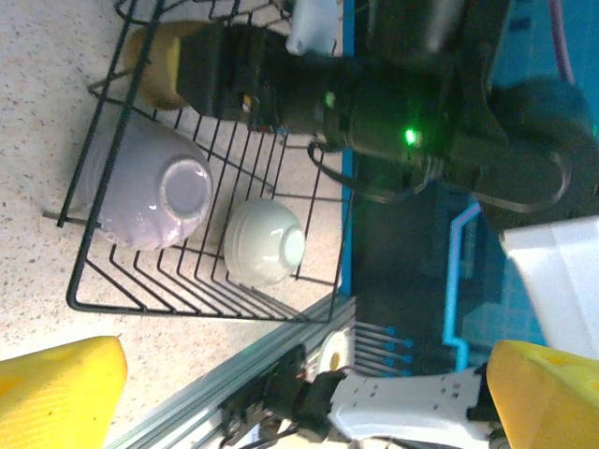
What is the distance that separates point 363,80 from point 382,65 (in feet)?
0.04

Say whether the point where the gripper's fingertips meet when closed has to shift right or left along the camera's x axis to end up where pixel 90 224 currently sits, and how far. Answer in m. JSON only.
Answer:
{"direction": "left", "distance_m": 0.122}

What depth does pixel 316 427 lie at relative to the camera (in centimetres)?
47.3

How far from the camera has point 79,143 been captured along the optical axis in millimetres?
308

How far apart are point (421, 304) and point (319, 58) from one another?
624mm

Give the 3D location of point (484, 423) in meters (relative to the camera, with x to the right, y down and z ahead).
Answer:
(0.163, 0.176, 0.318)

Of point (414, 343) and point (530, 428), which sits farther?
point (414, 343)

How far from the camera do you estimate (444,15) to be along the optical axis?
0.568ft

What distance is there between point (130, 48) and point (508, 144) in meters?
0.31

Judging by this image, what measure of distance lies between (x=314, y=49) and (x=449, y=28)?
0.327ft

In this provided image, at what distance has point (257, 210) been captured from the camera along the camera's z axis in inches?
17.09

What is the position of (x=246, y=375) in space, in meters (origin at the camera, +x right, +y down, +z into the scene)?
(-0.077, 0.220, 0.527)

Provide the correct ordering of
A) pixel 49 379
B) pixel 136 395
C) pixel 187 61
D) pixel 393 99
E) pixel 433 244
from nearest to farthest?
pixel 49 379
pixel 393 99
pixel 187 61
pixel 136 395
pixel 433 244

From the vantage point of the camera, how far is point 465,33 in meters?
0.18

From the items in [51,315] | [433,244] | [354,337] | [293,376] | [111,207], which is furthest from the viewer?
[354,337]

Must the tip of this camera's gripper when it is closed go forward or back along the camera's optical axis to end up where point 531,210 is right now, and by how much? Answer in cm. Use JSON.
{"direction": "forward", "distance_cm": 8.9}

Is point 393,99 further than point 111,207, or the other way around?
point 111,207

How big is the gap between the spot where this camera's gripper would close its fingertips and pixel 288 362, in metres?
0.55

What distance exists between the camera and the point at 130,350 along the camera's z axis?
0.37 m

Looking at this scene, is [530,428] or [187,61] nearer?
[530,428]

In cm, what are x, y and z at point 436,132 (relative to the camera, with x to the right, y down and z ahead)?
(7.5, -5.0, 19.9)

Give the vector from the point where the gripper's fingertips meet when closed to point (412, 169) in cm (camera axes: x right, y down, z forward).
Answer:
(6.8, -6.7, 13.0)

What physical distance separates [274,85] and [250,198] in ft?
0.89

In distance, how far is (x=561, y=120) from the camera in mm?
170

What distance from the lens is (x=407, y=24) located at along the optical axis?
0.18m

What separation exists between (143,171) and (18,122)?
100mm

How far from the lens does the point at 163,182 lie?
278 mm
